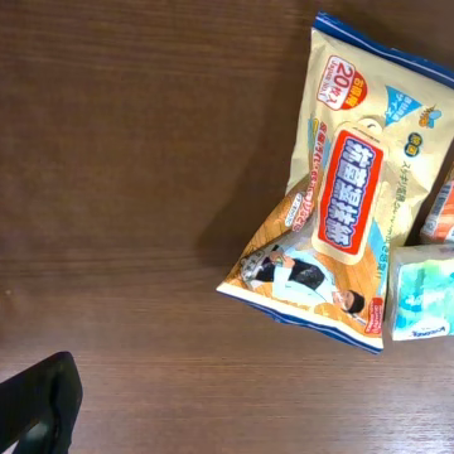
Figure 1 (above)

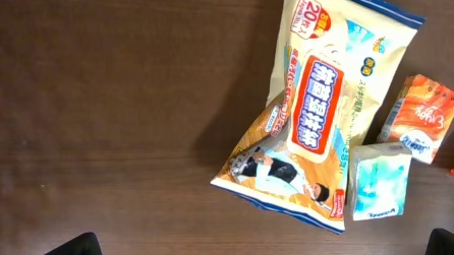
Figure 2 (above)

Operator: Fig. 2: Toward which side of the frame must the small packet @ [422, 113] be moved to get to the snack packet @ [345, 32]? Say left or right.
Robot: Left.
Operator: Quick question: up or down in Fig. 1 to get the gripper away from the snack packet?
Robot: Down.
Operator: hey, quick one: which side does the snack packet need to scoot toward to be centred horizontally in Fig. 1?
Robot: Left.
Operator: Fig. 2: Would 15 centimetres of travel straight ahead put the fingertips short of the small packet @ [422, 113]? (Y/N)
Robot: Y.
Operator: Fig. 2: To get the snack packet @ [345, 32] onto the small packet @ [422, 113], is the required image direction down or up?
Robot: Down.
